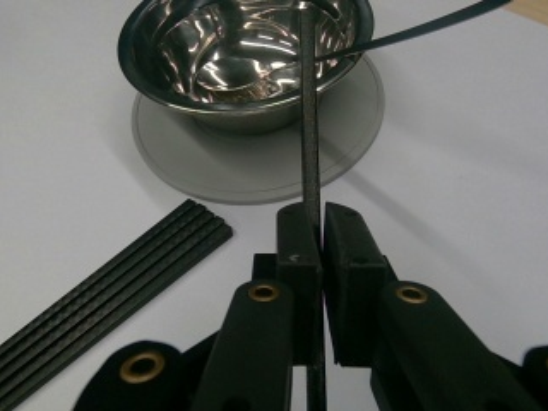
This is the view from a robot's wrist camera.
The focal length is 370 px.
Query: Is the rod seen at (307,129) less than 5.5 cm out from the lens? (yes/no)
Result: no
Query: Is the spot at (36,117) less than 55 cm out from the lens? (yes/no)
Result: yes
Query: Is the round grey mat seen at (259,177) less than 10 cm out from the lens? (yes/no)
Result: no
Query: Is the white table seen at (518,213) less than 30 cm out from the lens? (yes/no)
Result: yes
Query: Is the bowl seen at (175,81) less than 42 cm out from the lens? (yes/no)
Result: yes
